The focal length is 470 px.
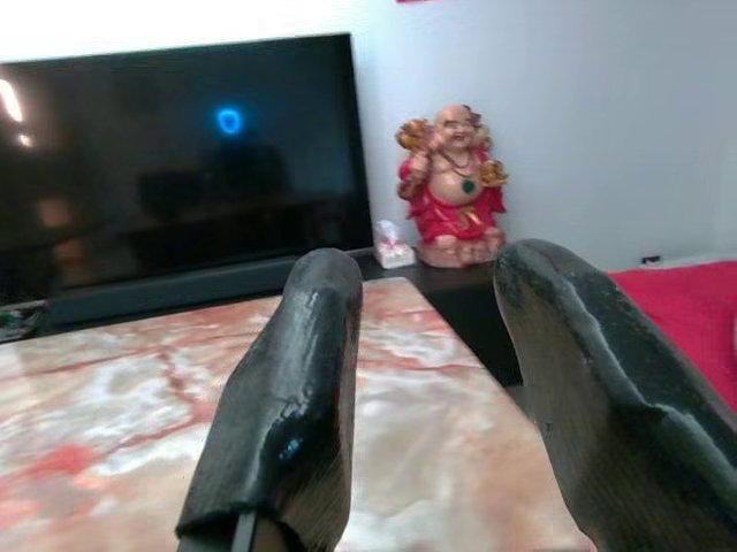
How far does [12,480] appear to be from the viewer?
41.9 centimetres

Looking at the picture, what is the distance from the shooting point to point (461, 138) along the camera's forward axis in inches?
54.25

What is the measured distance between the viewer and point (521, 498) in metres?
0.33

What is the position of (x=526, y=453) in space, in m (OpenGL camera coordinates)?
(0.129, -0.145, -0.371)

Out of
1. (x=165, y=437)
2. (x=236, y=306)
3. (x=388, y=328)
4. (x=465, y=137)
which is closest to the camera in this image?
(x=165, y=437)

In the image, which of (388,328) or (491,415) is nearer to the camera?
(491,415)

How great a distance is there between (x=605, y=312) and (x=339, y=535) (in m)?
0.05

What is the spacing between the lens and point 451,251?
139.6 cm

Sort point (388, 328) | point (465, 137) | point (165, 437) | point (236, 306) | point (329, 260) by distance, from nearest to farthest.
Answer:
1. point (329, 260)
2. point (165, 437)
3. point (388, 328)
4. point (236, 306)
5. point (465, 137)

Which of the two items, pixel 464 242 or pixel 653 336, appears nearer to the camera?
pixel 653 336

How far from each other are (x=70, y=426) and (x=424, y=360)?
1.295 ft

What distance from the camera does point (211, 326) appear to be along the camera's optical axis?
2.381 ft

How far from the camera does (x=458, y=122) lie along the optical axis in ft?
4.45

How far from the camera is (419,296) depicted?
2.427ft

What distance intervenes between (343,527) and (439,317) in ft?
1.91

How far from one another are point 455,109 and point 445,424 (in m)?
1.15

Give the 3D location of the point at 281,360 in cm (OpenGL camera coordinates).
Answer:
(-1.2, -1.2, -6.2)

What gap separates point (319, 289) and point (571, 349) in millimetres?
39

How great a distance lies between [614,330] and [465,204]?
1398mm

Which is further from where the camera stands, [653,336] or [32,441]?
[32,441]

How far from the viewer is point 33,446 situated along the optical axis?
1.529 feet

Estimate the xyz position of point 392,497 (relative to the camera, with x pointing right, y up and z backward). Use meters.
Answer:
(0.018, -0.166, -0.343)

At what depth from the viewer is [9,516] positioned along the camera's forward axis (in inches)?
14.80
